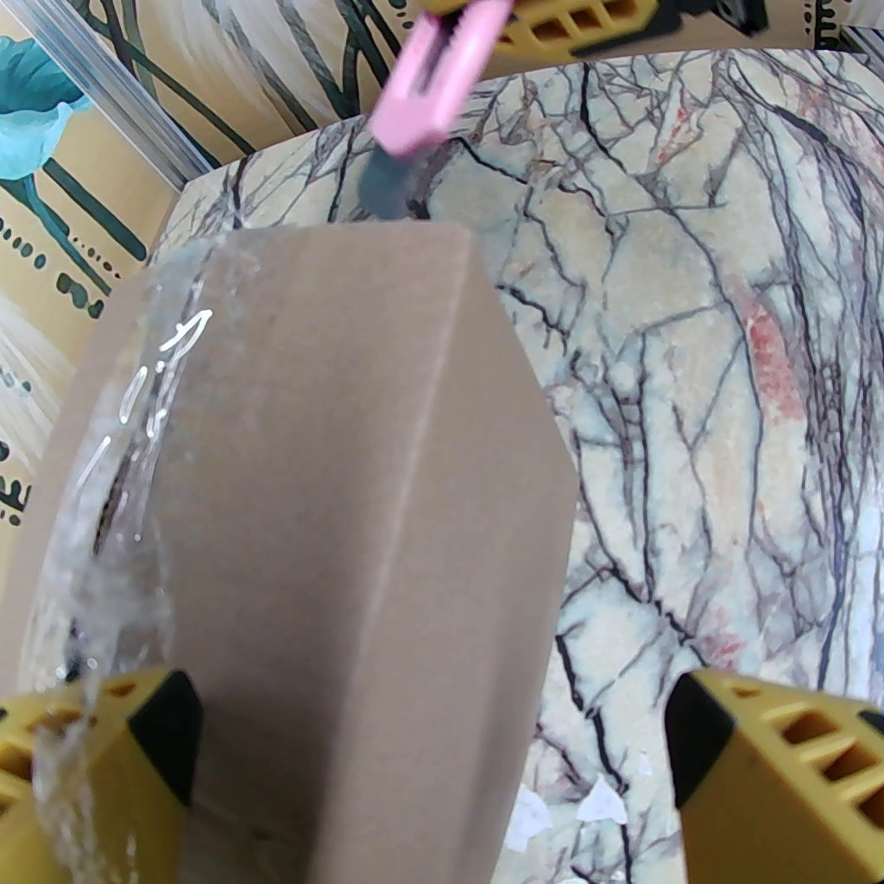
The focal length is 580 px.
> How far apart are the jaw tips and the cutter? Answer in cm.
13.9 centimetres.
